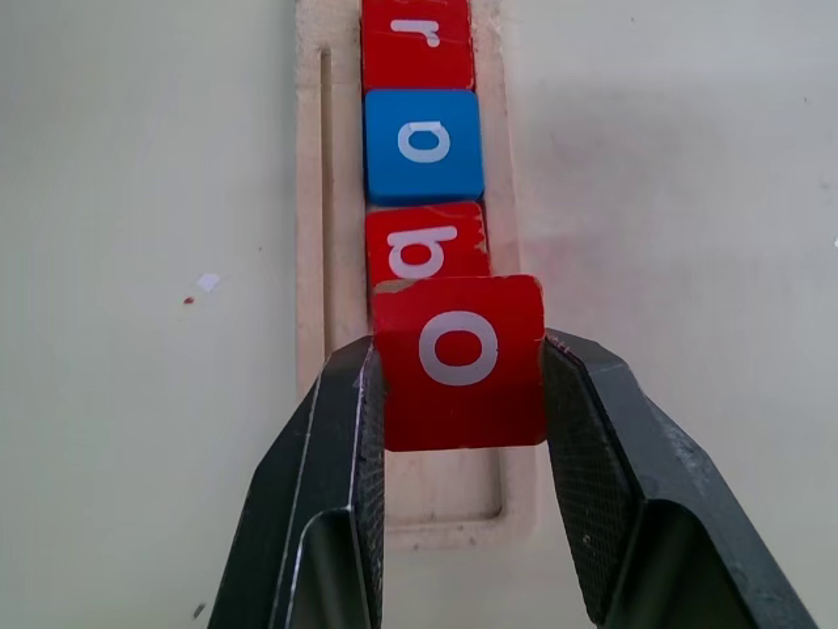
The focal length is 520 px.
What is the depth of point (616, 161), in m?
0.142
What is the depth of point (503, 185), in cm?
13.9
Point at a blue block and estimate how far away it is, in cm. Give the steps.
Location: (423, 131)
Opposite edges: (365, 148), (479, 148)
Size in pixels = 479 - 365 = 114 px
Real size ~ 3.0 cm
Distance = focal length * real size / size in pixels = 520 * 3.0 / 114 = 13.7 cm
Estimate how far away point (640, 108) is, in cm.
14.5
